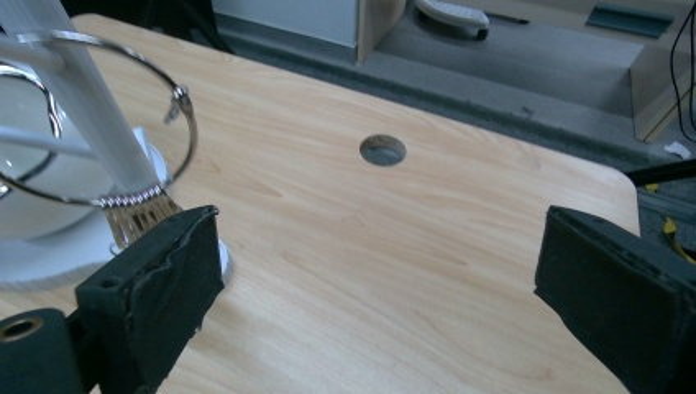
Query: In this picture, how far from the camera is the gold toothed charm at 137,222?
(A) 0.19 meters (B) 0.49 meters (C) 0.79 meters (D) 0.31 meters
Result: A
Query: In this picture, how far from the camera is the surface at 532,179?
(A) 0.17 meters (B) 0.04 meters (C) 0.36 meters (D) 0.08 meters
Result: C
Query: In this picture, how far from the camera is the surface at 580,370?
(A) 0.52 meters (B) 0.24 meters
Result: B
